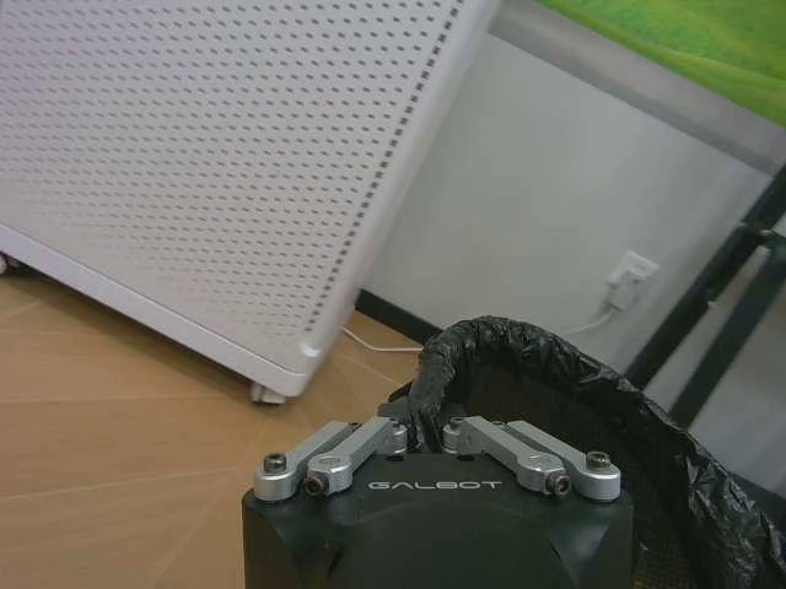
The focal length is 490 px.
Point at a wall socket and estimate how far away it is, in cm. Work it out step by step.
Location: (626, 282)
Edges: (610, 305), (643, 258)
Size in pixels = sqrt((643 - 610)^2 + (305 - 258)^2) = 57 px
Actual size ≈ 12.5 cm
Distance from the camera = focal length * actual size / size in pixels = 490 * 12.5 / 57 = 107.5 cm
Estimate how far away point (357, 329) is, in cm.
112.7
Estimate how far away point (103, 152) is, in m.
0.636
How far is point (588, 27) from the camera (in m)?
0.947
